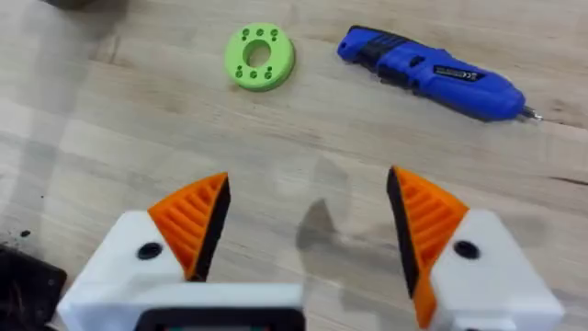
Q: Between the lime-green disc and the screwdriver, which is further from where the shot was taken?
1. the lime-green disc
2. the screwdriver
A: 1
Q: need width of the screwdriver
1. 2.0 inches
2. 7.9 inches
3. 1.0 inches
4. 4.0 inches
A: 1
Q: How long is it, the screwdriver?
1. 20.7 inches
2. 13.7 inches
3. 9.1 inches
A: 3
